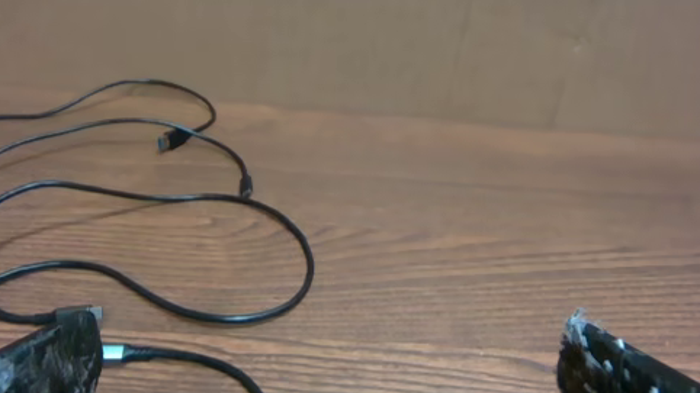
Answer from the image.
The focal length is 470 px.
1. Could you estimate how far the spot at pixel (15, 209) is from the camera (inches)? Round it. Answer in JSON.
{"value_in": 15}
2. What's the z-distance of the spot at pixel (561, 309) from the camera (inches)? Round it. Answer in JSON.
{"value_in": 14}
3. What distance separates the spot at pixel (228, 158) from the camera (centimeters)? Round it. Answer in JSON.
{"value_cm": 48}
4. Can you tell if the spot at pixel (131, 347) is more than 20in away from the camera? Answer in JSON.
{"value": false}
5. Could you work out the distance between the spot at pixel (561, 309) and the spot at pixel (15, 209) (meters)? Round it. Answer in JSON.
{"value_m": 0.44}
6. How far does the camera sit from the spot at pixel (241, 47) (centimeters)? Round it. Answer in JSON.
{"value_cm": 57}
